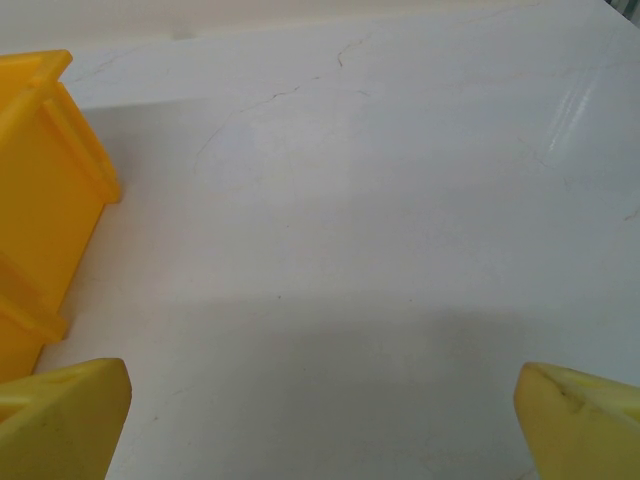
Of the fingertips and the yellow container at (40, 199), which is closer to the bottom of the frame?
the fingertips
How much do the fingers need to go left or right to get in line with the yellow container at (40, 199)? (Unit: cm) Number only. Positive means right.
-13.0
